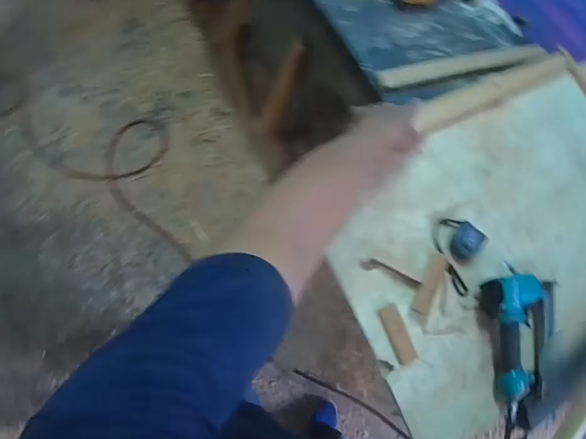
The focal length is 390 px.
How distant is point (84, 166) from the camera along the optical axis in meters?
1.383

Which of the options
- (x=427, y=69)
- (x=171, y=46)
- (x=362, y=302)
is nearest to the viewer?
(x=362, y=302)

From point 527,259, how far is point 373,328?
309 millimetres

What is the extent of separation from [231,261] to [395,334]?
1.177 feet

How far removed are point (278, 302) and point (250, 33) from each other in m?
1.410

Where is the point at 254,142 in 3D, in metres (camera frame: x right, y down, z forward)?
(-0.144, -0.289, 1.440)

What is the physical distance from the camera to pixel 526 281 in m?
0.534

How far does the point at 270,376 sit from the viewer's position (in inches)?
50.65

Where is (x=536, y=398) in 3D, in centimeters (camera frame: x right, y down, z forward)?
(43.0, 30.5, 52.2)

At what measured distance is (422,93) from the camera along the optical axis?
650mm

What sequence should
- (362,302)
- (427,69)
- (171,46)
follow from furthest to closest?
(171,46) > (427,69) > (362,302)

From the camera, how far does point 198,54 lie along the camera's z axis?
1.572 meters

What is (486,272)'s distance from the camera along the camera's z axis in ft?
1.893

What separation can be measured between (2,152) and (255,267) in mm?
1641

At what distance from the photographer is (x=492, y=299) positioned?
54.0cm

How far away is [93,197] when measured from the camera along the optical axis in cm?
137.2

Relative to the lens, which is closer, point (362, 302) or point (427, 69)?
point (362, 302)

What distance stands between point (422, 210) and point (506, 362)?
0.931 ft

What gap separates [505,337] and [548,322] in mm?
105

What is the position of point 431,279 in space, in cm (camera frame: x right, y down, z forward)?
(20.7, 8.9, 54.9)

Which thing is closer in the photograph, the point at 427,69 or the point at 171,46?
the point at 427,69

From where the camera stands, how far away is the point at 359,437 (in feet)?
4.113
